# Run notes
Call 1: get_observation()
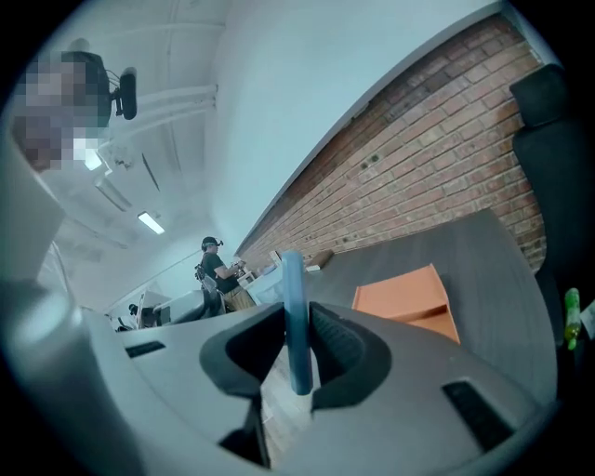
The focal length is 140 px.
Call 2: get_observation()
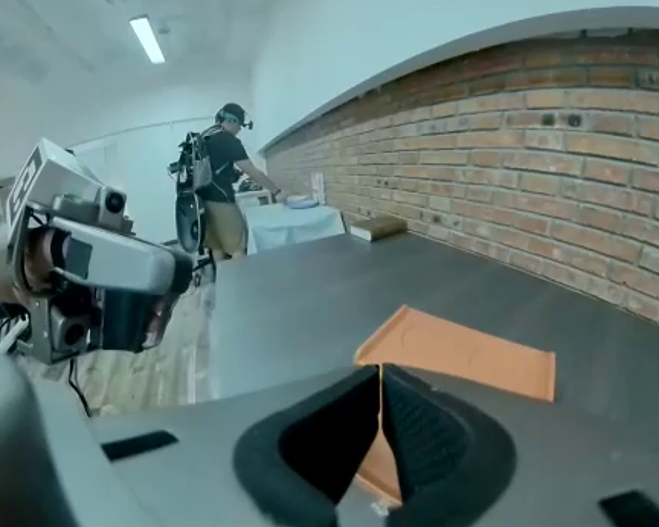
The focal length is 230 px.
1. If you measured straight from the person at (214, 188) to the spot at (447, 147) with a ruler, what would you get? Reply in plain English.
Going straight from the person at (214, 188) to the spot at (447, 147) covers 1.5 m.
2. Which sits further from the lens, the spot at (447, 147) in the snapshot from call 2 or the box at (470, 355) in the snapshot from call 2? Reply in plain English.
Looking at the box at (470, 355) in the snapshot from call 2 and the spot at (447, 147) in the snapshot from call 2, the one further back is the spot at (447, 147) in the snapshot from call 2.
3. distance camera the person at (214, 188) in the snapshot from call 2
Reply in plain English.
The depth at the person at (214, 188) in the snapshot from call 2 is 1.5 m.
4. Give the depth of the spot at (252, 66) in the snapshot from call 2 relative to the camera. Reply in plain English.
The depth of the spot at (252, 66) in the snapshot from call 2 is 3.1 m.
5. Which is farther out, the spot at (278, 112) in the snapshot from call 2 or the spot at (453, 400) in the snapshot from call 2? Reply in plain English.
Checking the spot at (278, 112) in the snapshot from call 2 against the spot at (453, 400) in the snapshot from call 2, the farther from the camera turns out to be the spot at (278, 112) in the snapshot from call 2.
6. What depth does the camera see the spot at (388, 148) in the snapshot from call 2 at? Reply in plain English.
From where the picture was taken, the spot at (388, 148) in the snapshot from call 2 is about 1.0 m away.
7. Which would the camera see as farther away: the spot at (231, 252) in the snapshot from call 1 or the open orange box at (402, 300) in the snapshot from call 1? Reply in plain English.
Between the spot at (231, 252) in the snapshot from call 1 and the open orange box at (402, 300) in the snapshot from call 1, the one lying at greater depth is the spot at (231, 252) in the snapshot from call 1.
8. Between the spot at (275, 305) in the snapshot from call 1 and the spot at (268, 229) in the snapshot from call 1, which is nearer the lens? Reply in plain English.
Out of the spot at (268, 229) in the snapshot from call 1 and the spot at (275, 305) in the snapshot from call 1, closest to the camera is the spot at (275, 305) in the snapshot from call 1.
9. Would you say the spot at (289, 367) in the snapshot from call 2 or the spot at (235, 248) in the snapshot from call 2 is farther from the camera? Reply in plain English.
Of the spot at (289, 367) in the snapshot from call 2 and the spot at (235, 248) in the snapshot from call 2, the one farther from the camera is the spot at (235, 248) in the snapshot from call 2.
